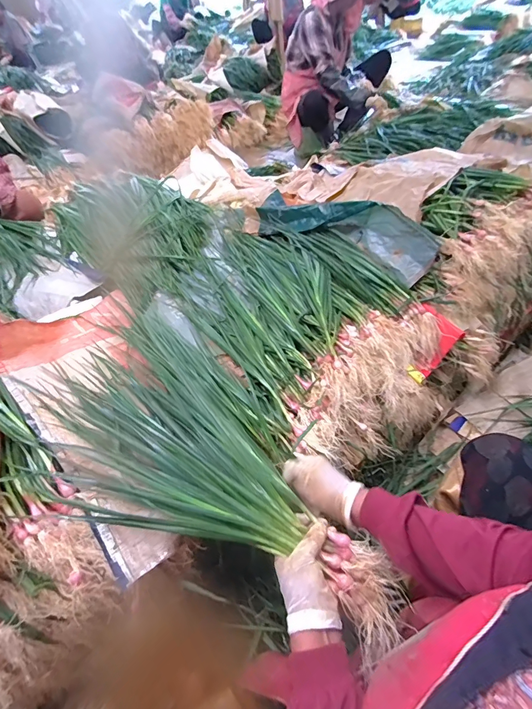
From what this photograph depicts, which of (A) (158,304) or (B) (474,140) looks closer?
(A) (158,304)

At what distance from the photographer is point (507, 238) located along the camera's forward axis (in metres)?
0.875

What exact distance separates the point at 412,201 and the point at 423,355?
1.266 ft

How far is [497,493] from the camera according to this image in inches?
19.62

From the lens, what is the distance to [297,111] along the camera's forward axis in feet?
6.754

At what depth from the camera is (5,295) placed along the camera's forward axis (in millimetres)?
1018

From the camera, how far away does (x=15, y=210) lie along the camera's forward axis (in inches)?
51.19

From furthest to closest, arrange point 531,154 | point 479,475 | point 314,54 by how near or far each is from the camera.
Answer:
point 314,54 → point 531,154 → point 479,475

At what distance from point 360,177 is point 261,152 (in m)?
1.689

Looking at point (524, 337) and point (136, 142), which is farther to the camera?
point (136, 142)

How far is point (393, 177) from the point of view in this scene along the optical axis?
1021mm

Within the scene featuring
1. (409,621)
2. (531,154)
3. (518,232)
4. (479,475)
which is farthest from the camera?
(531,154)

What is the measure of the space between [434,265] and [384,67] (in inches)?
74.28

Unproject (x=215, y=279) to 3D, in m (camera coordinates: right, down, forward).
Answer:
(-0.122, -0.181, 0.909)

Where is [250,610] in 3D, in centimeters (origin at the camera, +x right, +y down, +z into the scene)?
(-2.8, 44.3, 64.9)

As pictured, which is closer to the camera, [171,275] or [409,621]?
[409,621]

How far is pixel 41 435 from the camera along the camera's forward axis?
55.7 centimetres

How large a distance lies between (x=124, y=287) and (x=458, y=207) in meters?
0.863

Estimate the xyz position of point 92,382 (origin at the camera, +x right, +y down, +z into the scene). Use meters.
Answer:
(-0.300, 0.049, 0.650)

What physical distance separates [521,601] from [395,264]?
796mm

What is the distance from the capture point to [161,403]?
607mm

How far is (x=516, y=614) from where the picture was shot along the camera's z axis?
269mm

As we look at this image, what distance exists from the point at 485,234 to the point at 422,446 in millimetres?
531
